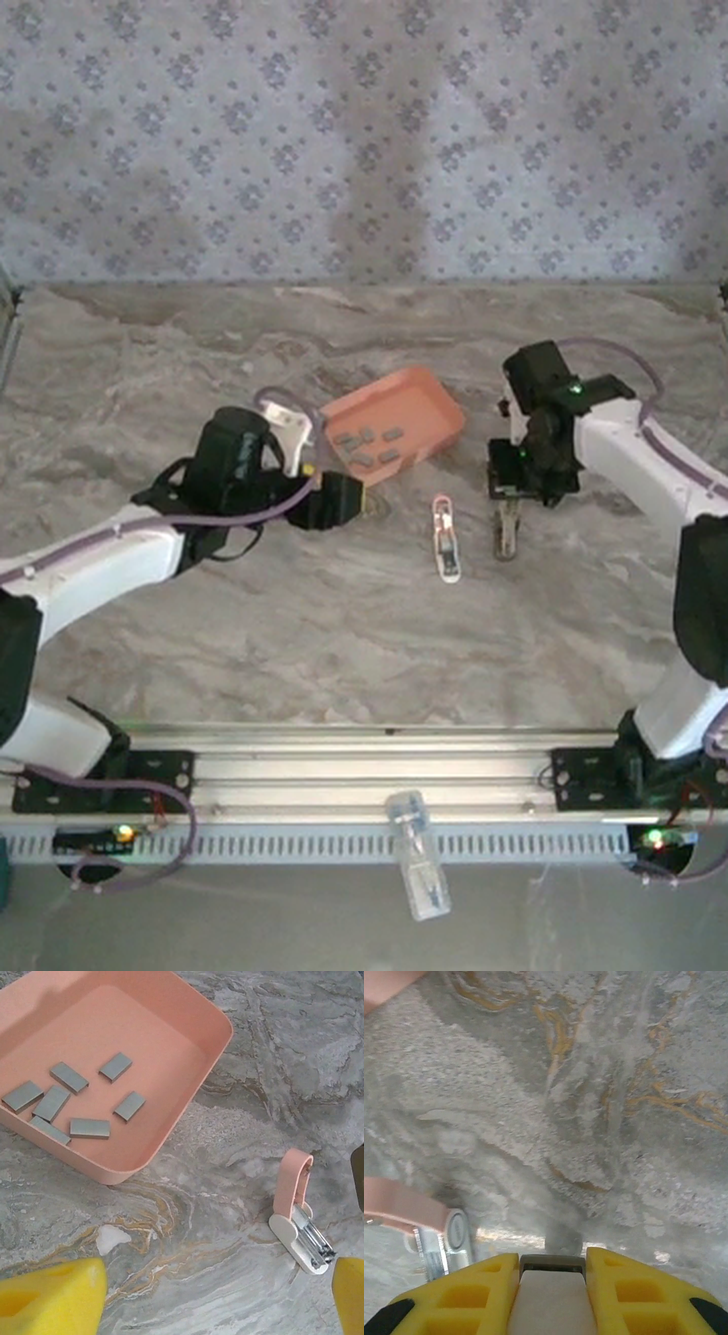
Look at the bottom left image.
Would a move to the left bring the gripper in line with the small grey strip at 129,1106? (Y/N) Y
How much should the hand move up or down, in its own frame, to line up with the small grey strip at 129,1106? 0.7 centimetres up
How much more forward travel do the fingers need to be level with the small grey strip at 129,1106? 16.0 centimetres
